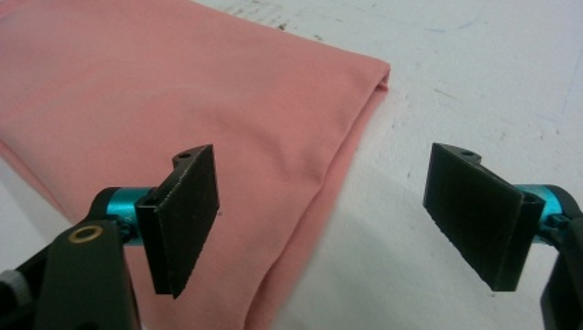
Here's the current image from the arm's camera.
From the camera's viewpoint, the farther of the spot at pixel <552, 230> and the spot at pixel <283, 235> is the spot at pixel <283, 235>.
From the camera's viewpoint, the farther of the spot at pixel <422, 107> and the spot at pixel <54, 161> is the spot at pixel <422, 107>.
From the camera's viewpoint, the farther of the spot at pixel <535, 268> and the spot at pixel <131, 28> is the spot at pixel <131, 28>.
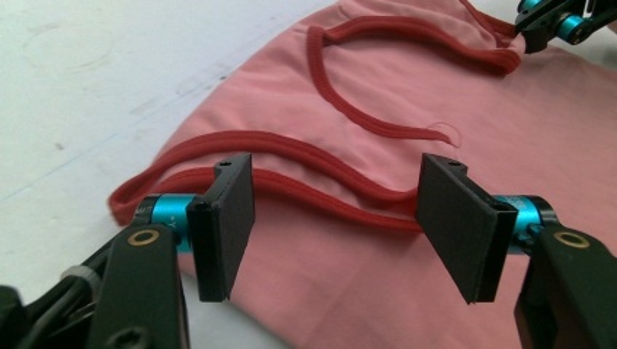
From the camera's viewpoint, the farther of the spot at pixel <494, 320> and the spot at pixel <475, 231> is the spot at pixel <494, 320>.
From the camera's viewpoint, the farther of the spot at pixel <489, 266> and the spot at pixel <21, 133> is the spot at pixel <21, 133>.
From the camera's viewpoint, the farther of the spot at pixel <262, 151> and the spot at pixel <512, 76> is the spot at pixel <512, 76>.
